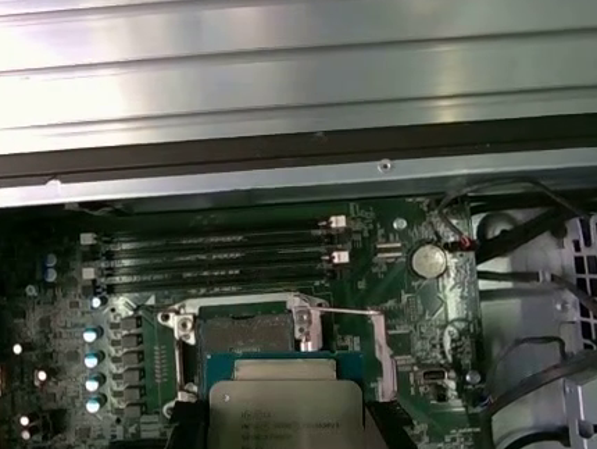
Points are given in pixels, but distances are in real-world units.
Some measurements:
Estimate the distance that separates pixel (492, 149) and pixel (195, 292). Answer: approx. 199 millimeters
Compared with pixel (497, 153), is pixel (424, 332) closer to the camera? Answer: nope
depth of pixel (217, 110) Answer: approx. 362 millimeters
